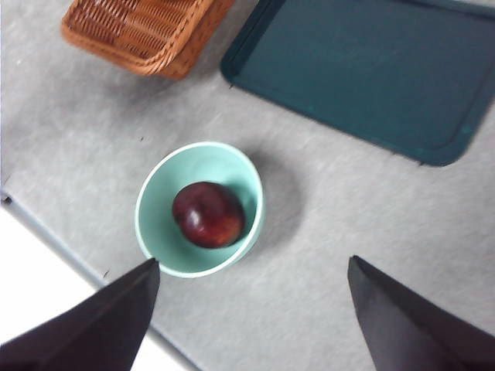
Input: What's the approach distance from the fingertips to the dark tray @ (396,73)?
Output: 24.4 cm.
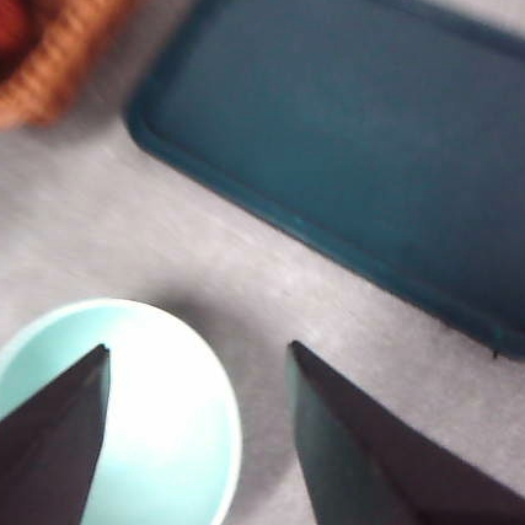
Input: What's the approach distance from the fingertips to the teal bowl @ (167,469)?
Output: 11.3 cm.
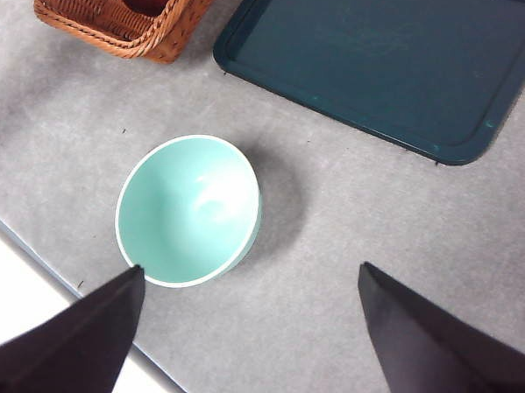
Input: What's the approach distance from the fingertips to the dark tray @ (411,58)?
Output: 24.7 cm.
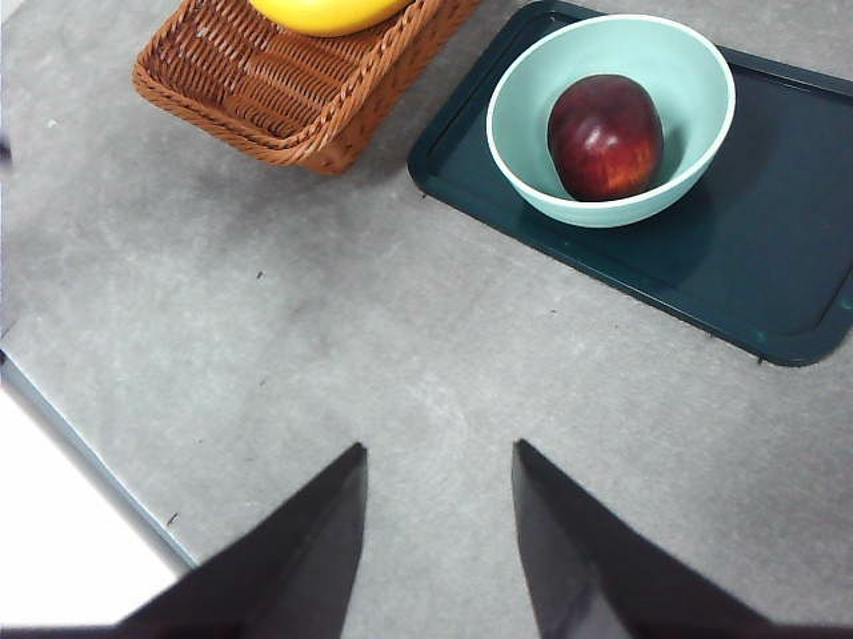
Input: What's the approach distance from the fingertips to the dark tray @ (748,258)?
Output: 19.5 cm.
